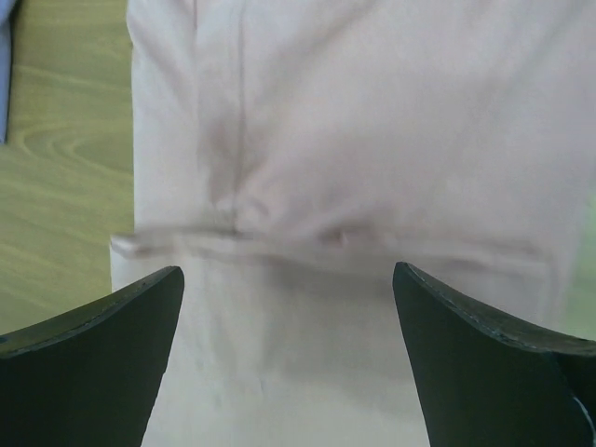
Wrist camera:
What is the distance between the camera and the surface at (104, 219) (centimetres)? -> 26.3 cm
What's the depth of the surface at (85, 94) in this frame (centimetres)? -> 26.0 cm
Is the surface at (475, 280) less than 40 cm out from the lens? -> yes
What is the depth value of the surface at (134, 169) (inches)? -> 9.8 in
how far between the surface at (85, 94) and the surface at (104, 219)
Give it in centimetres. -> 9.0 cm
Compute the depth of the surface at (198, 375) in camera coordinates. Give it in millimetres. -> 244 mm
